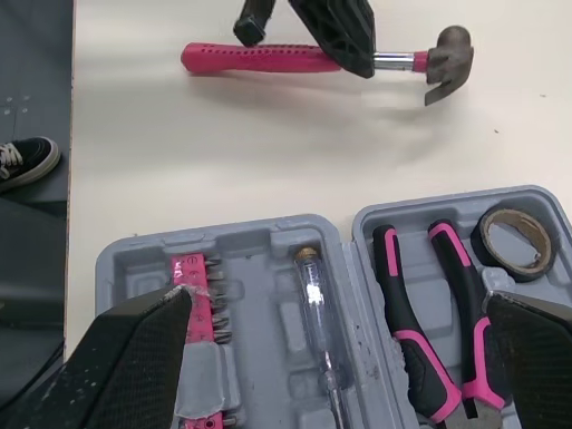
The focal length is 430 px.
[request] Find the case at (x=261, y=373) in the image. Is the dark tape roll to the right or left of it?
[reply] right
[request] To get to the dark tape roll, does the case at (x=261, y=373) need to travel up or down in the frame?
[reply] up
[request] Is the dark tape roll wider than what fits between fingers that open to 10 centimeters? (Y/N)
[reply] N.
